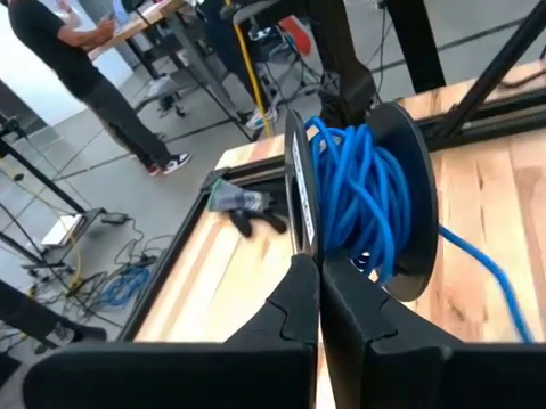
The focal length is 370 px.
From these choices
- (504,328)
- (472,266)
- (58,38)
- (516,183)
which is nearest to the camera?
(504,328)

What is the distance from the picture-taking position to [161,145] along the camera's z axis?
3050mm

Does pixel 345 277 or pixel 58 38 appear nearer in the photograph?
pixel 345 277

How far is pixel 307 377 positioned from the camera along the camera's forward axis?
3.5cm

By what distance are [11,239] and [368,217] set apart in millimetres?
3292

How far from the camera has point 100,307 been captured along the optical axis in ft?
7.236

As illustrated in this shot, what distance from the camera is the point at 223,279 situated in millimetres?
637

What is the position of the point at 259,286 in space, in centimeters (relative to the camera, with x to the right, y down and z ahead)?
(-2.1, 13.0, 58.6)

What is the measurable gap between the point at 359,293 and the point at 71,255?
10.257 feet

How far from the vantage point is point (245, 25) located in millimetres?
1013

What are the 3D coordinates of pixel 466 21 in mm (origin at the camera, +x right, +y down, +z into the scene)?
(1303, -1234, 2441)

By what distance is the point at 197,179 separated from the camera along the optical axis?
275.1 cm

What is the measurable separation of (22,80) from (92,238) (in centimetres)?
319.0

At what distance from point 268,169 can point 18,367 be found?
234.5 cm

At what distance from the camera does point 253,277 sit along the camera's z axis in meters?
0.604

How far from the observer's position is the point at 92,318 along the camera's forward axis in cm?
215.3

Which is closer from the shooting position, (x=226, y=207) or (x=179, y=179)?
(x=226, y=207)

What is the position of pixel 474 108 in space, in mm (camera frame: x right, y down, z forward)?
(294, -139, 529)

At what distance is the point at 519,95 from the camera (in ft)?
1.817

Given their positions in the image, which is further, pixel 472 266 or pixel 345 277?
pixel 472 266

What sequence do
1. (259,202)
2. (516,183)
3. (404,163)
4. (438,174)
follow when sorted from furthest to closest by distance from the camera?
(259,202), (438,174), (516,183), (404,163)

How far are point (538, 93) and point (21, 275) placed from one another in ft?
11.522

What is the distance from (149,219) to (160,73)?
1878 millimetres
